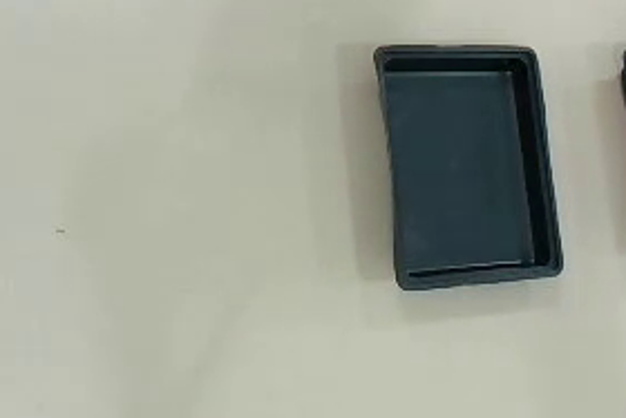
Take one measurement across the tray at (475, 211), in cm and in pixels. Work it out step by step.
Real size ≈ 12.8 cm
Edges: (391, 169), (547, 154)
Apparent size = √((547 − 391)² + (169 − 154)²) = 157 px
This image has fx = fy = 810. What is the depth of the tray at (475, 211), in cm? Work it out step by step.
Distance from the camera = focal length × real size ÷ apparent size = 810 × 12.8 ÷ 157 = 66.0 cm
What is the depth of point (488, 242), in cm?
64.8
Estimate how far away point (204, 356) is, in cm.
59.3
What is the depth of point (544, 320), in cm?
65.9
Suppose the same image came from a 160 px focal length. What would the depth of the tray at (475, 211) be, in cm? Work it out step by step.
Distance from the camera = focal length × real size ÷ apparent size = 160 × 12.8 ÷ 157 = 13.0 cm
